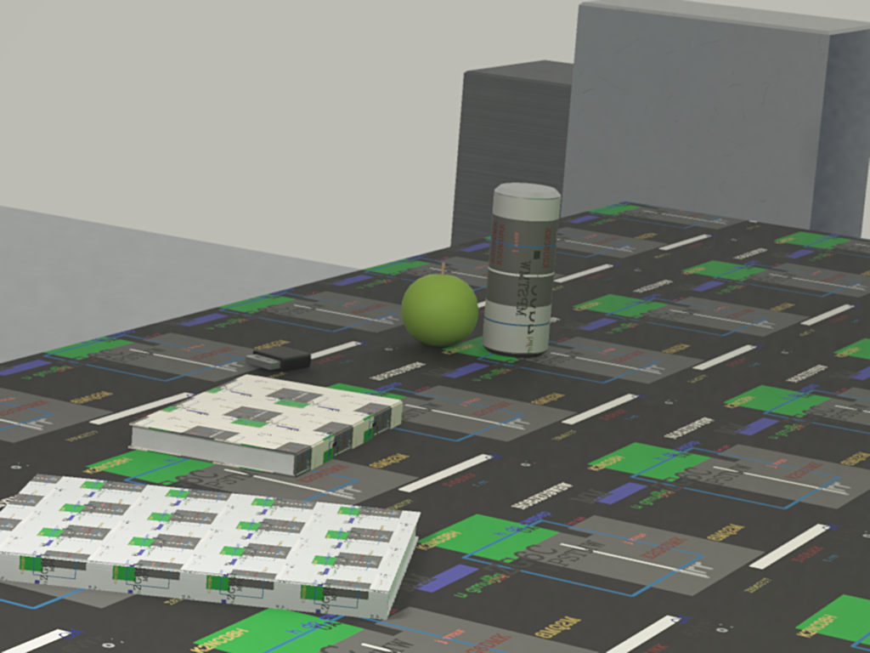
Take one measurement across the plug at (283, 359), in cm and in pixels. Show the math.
True size ≈ 4.4 cm
Opposite edges: (252, 353), (309, 364)
Apparent size = √((309 - 252)² + (364 - 353)²) = 58 px
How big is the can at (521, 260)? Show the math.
True size ≈ 13.8 cm
Opposite edges: (513, 356), (528, 183)
Apparent size = √((528 - 513)² + (356 - 183)²) = 174 px
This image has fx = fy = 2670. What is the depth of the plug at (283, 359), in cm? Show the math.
Distance from the camera = focal length × true size / apparent size = 2670 × 4.4 / 58 = 202.6 cm
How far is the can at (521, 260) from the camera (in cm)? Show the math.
Distance from the camera = focal length × true size / apparent size = 2670 × 13.8 / 174 = 211.8 cm
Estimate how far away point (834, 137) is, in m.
3.246
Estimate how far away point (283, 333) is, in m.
2.158
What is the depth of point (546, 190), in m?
2.125
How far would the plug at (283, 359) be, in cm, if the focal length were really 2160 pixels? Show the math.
Distance from the camera = focal length × true size / apparent size = 2160 × 4.4 / 58 = 163.9 cm
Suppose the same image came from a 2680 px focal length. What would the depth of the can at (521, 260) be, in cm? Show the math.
Distance from the camera = focal length × true size / apparent size = 2680 × 13.8 / 174 = 212.6 cm
